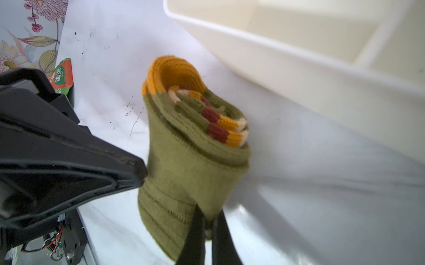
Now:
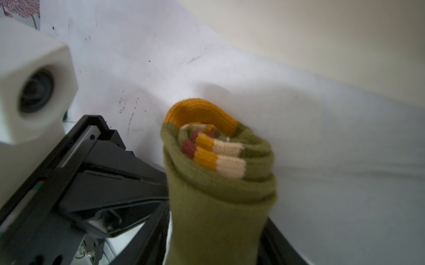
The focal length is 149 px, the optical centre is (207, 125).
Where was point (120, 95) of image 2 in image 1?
[129, 99]
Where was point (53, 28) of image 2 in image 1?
[75, 33]
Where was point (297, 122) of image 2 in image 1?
[279, 138]
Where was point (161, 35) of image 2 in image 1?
[174, 54]
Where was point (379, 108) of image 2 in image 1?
[340, 133]
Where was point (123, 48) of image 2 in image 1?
[138, 60]
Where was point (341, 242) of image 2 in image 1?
[310, 247]
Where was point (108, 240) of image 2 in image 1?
[91, 242]
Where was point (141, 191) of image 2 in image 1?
moved
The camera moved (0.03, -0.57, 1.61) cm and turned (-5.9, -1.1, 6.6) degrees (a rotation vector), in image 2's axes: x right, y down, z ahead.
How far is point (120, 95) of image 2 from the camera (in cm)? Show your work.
Match in image 1: (129, 99)
Lens distortion: small
With the camera's turn undone = (129, 99) rotated by (5.9, 1.1, -6.6) degrees = (128, 92)
Disparity in x = 128 - 120 = 8 px, too small to triangulate
Depth by eye ~ 17.5 cm
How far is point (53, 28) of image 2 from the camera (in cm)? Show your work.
Match in image 1: (75, 33)
Lens distortion: small, but non-square pixels can throw off triangulation
Depth by eye ~ 28.1 cm
